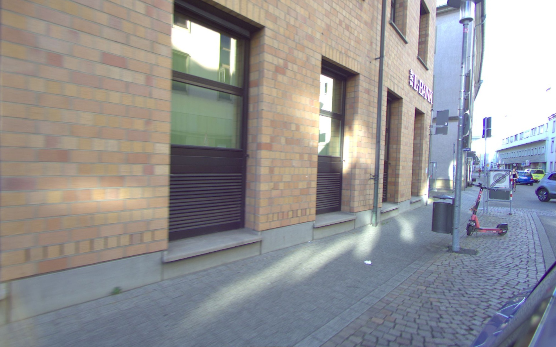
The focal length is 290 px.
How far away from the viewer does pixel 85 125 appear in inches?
113

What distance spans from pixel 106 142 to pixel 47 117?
0.54 m

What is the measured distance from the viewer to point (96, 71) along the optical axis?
2919 millimetres

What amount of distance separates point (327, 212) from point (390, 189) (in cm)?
369

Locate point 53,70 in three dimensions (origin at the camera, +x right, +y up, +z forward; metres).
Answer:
(-2.05, 0.89, 2.67)

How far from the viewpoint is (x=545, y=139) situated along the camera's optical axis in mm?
47300

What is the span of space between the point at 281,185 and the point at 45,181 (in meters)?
3.19

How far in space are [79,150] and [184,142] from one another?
1.55 meters

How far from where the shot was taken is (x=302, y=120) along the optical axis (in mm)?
5246

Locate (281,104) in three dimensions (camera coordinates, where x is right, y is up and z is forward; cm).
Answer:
(13, 107, 483)

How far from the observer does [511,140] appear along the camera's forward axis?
224 feet

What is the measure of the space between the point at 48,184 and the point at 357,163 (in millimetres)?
5736

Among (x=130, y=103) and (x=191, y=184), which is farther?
(x=191, y=184)

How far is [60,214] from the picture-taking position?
8.99 ft

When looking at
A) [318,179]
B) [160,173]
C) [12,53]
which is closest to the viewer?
[12,53]

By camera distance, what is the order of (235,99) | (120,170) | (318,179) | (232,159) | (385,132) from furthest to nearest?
1. (385,132)
2. (318,179)
3. (235,99)
4. (232,159)
5. (120,170)

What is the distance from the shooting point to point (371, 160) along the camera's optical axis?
7175 mm

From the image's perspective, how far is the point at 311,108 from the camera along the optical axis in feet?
17.8

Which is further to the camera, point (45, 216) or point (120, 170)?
point (120, 170)

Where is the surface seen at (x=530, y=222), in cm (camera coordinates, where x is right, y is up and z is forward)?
(750, -148, 840)

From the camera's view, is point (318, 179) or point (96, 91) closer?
point (96, 91)

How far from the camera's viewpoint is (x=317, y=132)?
5.57 m

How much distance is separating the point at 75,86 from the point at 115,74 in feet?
1.30
